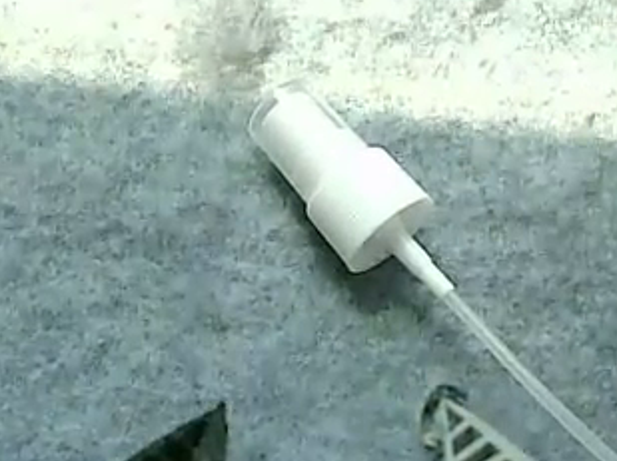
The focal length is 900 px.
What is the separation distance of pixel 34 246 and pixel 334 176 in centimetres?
7.0

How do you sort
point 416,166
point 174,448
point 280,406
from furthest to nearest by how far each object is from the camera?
point 416,166, point 280,406, point 174,448

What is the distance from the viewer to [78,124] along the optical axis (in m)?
0.21

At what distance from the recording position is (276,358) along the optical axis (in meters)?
0.19

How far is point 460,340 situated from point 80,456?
0.277 ft

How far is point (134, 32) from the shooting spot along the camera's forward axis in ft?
0.74

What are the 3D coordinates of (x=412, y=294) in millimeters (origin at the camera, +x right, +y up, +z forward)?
(23, -14, 198)

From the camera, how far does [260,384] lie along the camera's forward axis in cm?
19.0

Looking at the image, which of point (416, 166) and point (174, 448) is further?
point (416, 166)

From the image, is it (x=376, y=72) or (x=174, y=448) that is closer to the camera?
(x=174, y=448)

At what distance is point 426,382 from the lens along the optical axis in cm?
19.1

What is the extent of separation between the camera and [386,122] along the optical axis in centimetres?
21.5

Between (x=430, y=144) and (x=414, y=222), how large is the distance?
3.0 centimetres

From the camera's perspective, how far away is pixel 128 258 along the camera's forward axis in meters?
0.20

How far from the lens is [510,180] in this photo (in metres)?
0.21

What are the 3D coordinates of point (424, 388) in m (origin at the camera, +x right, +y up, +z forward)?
(0.025, -0.033, 0.190)

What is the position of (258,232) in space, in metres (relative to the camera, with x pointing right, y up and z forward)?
(-0.011, 0.000, 0.204)

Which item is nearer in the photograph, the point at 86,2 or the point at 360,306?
the point at 360,306

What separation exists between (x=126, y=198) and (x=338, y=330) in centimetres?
5.8

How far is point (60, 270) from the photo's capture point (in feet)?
0.66

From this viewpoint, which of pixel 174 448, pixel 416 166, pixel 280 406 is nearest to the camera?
pixel 174 448

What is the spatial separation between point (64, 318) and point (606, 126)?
0.13m
